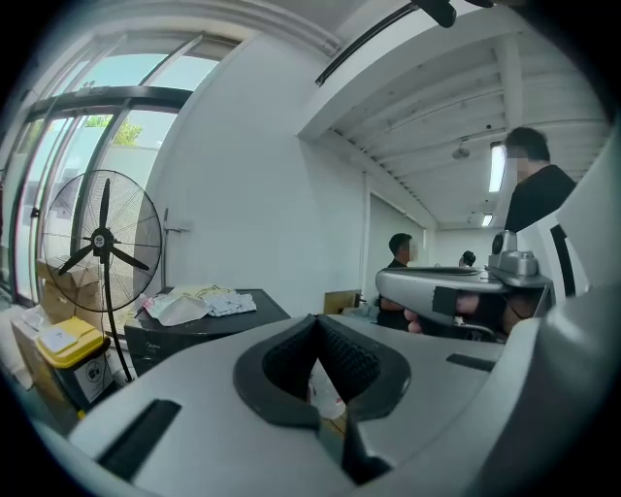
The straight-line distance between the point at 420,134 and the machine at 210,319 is 2.46 m.
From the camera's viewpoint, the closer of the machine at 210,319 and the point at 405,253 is the machine at 210,319.
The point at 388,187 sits 2.31 m from the camera.
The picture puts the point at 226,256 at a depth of 1.00 m.
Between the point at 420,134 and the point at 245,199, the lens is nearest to the point at 245,199.
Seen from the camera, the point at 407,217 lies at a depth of 3.28 m.
